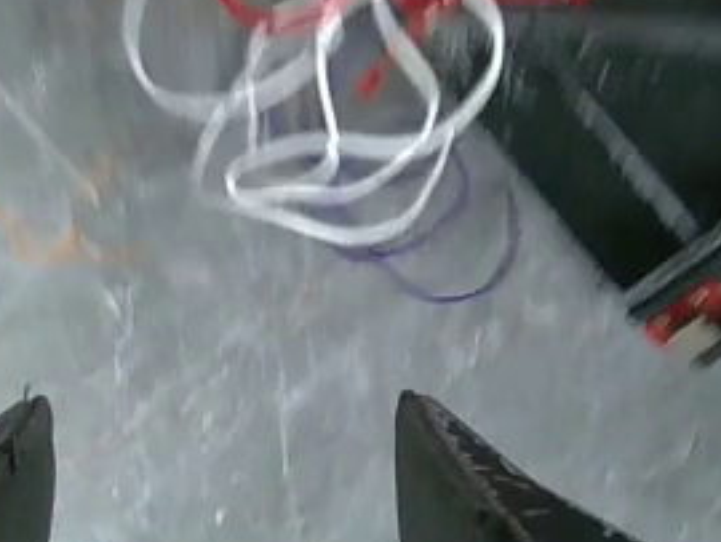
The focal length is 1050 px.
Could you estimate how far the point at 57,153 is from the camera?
221 mm

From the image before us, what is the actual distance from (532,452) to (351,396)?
0.290 feet

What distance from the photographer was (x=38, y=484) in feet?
0.432

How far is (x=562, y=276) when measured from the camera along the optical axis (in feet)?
1.141

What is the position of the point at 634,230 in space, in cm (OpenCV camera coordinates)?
(5.8, -0.9, 23.2)

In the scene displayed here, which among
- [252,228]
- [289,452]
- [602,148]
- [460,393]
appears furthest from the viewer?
[460,393]

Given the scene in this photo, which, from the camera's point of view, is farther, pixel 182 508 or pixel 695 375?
pixel 695 375

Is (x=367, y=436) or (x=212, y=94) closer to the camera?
(x=212, y=94)

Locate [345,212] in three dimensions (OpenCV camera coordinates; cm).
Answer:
(-0.4, -1.6, 28.0)

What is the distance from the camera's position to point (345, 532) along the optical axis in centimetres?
30.3

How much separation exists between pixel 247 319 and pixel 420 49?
79 millimetres

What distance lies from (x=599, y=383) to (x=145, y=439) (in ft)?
0.596

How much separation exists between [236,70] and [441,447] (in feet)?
0.485

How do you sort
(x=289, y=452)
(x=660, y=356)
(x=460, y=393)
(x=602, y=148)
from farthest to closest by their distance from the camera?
(x=660, y=356)
(x=460, y=393)
(x=289, y=452)
(x=602, y=148)

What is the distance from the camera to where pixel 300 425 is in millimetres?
283

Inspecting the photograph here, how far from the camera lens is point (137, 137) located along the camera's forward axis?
234mm

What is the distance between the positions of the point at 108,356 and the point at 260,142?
6.4 cm

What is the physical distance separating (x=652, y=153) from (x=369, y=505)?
0.444 feet

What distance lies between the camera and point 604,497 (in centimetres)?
38.8

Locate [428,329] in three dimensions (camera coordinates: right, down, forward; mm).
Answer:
(19, 17, 310)

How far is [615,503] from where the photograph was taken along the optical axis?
0.394 metres

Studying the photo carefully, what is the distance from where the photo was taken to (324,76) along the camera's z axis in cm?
26.6

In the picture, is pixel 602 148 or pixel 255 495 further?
pixel 255 495
